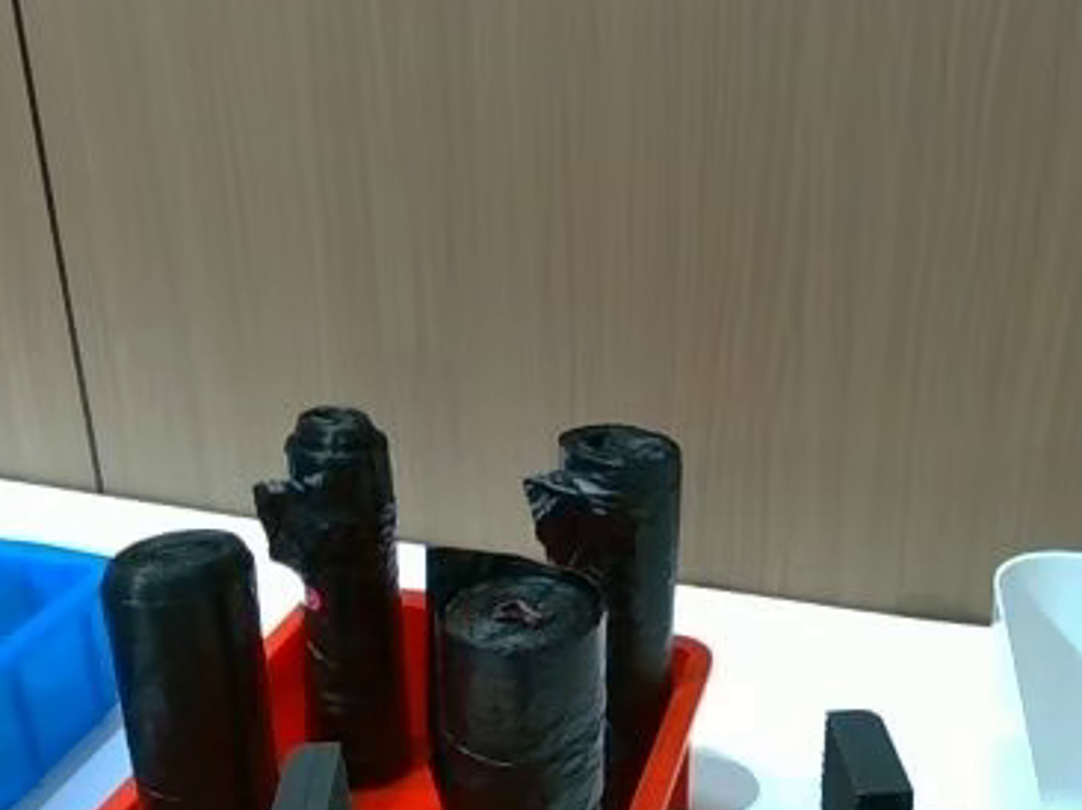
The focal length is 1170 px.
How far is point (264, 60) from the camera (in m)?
0.627
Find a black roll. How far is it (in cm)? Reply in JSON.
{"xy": [181, 589], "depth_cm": 33.6}
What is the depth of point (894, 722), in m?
0.541
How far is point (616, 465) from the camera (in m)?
0.411
